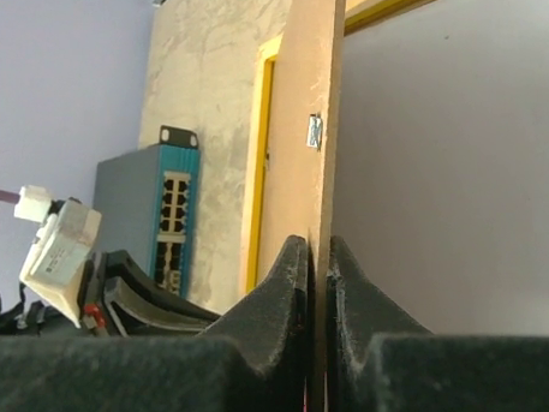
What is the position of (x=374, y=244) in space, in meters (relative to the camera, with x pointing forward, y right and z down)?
(0.308, 0.060, 0.023)

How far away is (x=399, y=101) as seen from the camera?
0.988 ft

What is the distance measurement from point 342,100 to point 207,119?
0.778ft

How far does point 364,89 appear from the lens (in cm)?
33.2

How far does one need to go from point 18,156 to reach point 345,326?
2.518ft

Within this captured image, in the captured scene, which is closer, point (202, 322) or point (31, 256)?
point (31, 256)

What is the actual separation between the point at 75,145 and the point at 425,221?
639 mm

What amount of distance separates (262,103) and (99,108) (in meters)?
0.449

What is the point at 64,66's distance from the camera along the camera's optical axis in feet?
2.555

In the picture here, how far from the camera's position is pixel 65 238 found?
1.081ft

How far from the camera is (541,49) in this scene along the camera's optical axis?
22.2cm

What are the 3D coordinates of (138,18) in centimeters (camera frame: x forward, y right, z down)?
(83.1, -21.1, -29.4)

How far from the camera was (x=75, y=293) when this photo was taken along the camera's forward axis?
357mm

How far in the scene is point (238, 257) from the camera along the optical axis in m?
0.454

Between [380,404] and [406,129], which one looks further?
[406,129]

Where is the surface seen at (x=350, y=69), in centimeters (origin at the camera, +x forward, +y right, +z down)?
(34.7, 5.1, -9.2)

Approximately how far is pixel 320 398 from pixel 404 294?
189 mm

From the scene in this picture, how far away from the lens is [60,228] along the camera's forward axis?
1.080ft

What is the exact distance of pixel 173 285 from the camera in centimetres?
55.2

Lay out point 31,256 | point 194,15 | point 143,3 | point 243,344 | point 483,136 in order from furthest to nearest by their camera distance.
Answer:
point 143,3 → point 194,15 → point 31,256 → point 483,136 → point 243,344

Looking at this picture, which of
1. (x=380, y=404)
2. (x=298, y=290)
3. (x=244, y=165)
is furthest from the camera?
(x=244, y=165)

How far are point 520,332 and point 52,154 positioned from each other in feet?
2.323

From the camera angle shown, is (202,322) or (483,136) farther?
(202,322)
